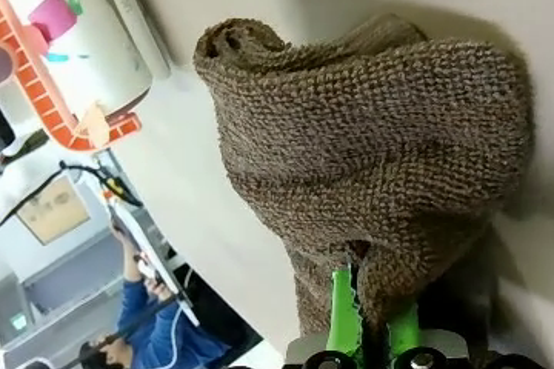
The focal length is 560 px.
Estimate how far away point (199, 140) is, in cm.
33.9
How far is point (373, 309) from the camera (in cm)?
11.5
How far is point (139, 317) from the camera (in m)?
2.65
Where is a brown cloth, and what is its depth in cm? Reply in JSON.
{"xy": [379, 142], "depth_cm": 11.0}
